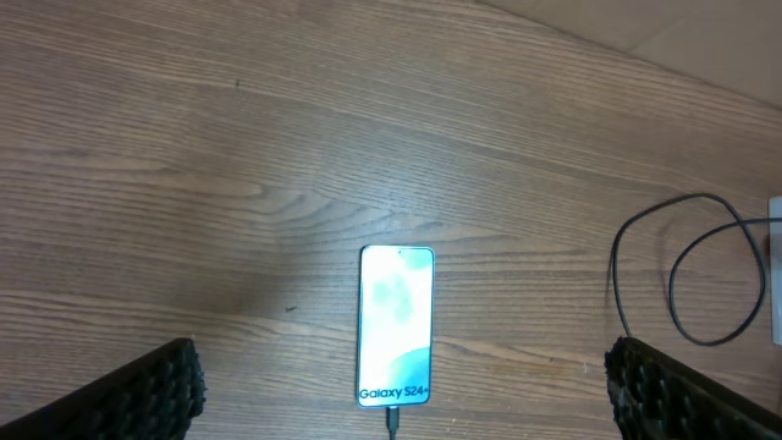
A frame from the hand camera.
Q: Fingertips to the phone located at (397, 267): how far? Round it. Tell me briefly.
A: Around 30 cm, I'd say.
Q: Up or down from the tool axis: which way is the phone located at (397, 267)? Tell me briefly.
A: The gripper should go down.
